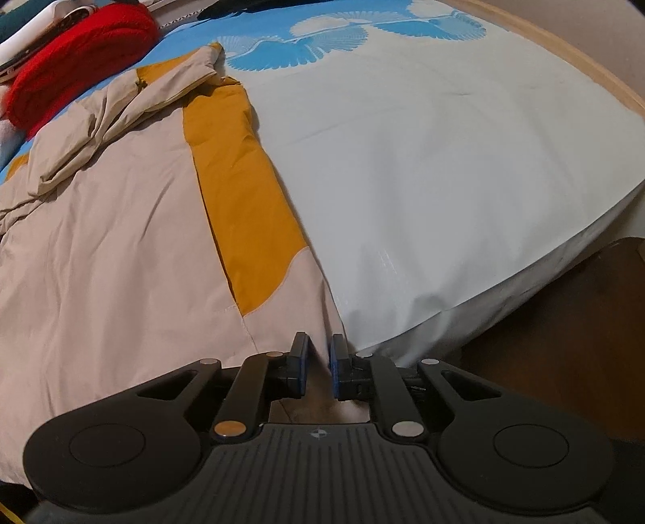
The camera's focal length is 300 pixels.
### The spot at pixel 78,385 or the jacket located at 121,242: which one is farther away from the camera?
jacket located at 121,242

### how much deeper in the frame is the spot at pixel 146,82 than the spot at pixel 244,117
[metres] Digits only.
0.146

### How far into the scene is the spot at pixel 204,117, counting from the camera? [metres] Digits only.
0.295

